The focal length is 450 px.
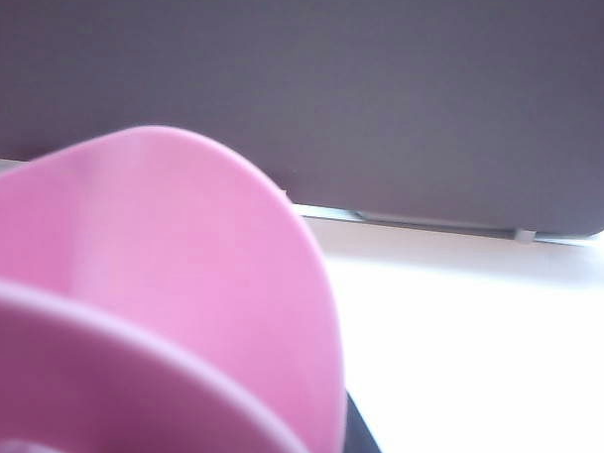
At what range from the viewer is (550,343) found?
44.4 cm

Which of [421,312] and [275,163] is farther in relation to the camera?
[275,163]

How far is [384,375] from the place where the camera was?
38.5 centimetres

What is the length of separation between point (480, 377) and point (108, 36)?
52.7 cm

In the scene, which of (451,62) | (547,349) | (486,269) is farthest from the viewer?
(486,269)

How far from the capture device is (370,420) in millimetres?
342

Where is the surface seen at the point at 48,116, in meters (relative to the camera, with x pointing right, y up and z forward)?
(-0.320, 0.139, 0.572)

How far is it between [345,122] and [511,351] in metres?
0.31

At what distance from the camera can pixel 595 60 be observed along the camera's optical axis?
1.596ft

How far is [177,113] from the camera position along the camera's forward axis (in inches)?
21.95

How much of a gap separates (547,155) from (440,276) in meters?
0.20

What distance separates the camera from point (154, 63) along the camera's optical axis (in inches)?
20.81

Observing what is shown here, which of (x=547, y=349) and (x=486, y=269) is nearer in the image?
(x=547, y=349)

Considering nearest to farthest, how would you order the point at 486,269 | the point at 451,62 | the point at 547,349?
the point at 547,349, the point at 451,62, the point at 486,269

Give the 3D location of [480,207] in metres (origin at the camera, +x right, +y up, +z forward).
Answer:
(0.236, 0.025, 0.597)

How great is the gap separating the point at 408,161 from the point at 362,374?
291 millimetres

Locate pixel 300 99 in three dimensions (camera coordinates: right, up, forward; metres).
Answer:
(-0.002, 0.152, 0.538)

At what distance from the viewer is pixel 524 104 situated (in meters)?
0.52

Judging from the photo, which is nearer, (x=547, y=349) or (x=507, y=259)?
(x=547, y=349)

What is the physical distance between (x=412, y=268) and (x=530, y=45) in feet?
0.91

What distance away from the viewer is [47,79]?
1.796 feet

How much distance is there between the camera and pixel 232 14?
495mm

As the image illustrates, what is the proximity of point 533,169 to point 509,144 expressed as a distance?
48 millimetres
